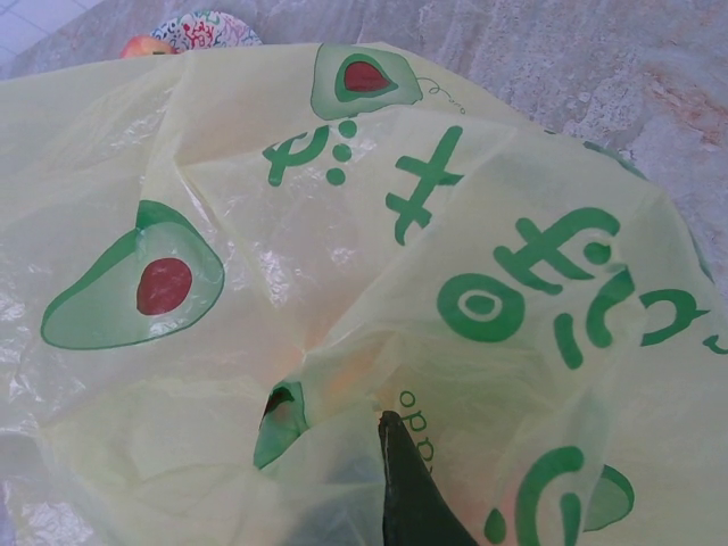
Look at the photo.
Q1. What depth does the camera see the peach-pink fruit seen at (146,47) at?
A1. From the lens, the peach-pink fruit seen at (146,47) is about 0.352 m away.

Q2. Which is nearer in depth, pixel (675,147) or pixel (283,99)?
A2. Between pixel (675,147) and pixel (283,99), the one closer to the camera is pixel (283,99).

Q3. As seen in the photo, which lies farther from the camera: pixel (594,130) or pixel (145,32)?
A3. When pixel (594,130) and pixel (145,32) are compared by camera distance, the farther is pixel (145,32).

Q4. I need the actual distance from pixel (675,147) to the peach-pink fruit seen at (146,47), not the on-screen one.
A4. A straight line from pixel (675,147) to the peach-pink fruit seen at (146,47) would be 0.375 m long.

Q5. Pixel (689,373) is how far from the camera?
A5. The estimated depth of pixel (689,373) from the camera is 0.191 m.

